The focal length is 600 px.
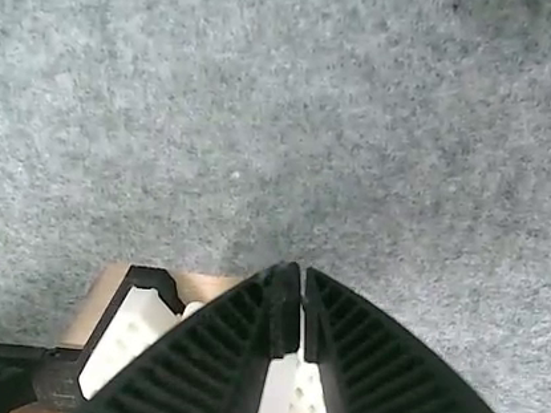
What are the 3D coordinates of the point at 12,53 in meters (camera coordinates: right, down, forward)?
(-0.079, -0.047, 0.191)

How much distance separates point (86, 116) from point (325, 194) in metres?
0.08

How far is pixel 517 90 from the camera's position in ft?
0.55

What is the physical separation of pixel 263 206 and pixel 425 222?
0.183 feet

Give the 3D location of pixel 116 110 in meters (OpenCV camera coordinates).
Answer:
(-0.050, -0.030, 0.196)

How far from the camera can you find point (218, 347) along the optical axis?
10.7 cm

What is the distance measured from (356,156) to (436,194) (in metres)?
0.03

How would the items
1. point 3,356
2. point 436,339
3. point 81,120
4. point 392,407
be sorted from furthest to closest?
point 3,356
point 436,339
point 81,120
point 392,407

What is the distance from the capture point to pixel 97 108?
0.20 m

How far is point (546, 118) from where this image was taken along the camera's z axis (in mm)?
170

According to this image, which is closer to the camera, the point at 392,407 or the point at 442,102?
the point at 392,407

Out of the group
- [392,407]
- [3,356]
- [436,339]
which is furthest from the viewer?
[3,356]

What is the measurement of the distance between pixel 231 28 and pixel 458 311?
130mm

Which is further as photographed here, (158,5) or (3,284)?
(3,284)

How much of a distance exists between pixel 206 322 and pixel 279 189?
0.304 feet

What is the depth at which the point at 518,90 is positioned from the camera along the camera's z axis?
167 millimetres

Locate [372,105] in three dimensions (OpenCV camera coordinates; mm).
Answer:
(29, -31, 178)

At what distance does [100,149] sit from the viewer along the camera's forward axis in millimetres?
206

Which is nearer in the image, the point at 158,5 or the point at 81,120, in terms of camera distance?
the point at 158,5

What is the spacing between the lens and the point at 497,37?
0.16 meters

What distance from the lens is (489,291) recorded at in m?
0.21

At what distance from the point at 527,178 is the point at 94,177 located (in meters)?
0.14

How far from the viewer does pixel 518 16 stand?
0.510ft
